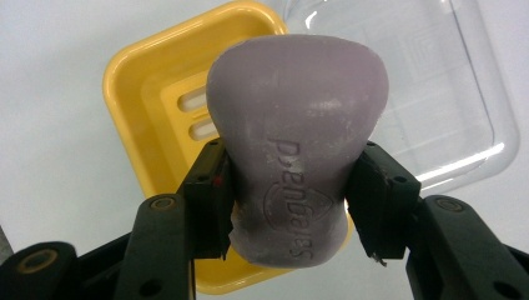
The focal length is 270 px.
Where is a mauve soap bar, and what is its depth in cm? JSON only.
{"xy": [296, 90], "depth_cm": 6.6}
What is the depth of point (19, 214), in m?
0.175
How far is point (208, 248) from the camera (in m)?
0.076
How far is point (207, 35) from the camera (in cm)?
12.7
